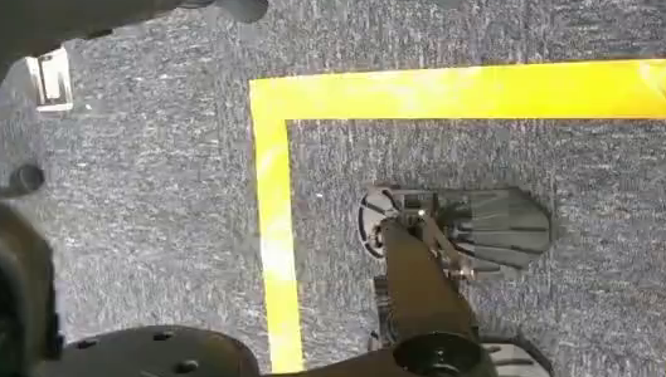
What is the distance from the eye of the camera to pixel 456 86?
23.05 inches

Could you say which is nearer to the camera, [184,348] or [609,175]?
[184,348]

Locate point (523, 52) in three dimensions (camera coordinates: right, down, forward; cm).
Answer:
(19.7, -14.2, 54.6)

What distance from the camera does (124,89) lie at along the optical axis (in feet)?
2.752

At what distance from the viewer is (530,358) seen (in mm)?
598

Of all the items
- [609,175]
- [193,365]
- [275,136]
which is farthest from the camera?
[275,136]

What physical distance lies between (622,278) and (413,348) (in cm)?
35.3

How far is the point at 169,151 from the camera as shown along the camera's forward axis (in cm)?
81.7

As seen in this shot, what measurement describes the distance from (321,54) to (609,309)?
43.1 cm

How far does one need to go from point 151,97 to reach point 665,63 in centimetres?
66.9

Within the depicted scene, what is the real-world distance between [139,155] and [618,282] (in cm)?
68.4

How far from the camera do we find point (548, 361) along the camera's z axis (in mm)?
596

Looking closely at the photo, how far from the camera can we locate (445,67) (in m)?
0.588

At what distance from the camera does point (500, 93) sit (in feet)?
1.855

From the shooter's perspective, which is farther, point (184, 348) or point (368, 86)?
point (368, 86)

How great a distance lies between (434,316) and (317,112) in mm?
401

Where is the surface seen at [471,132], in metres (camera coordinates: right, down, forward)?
(0.152, -0.062, 0.588)

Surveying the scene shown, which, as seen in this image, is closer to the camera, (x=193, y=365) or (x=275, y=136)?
(x=193, y=365)

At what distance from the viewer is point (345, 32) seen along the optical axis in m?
0.638

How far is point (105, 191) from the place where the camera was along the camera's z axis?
2.965 feet

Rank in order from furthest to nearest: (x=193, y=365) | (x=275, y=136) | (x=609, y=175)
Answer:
(x=275, y=136) → (x=609, y=175) → (x=193, y=365)

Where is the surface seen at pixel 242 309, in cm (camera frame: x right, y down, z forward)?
(-13.3, 17.8, 80.6)

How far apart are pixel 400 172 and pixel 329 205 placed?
0.111m
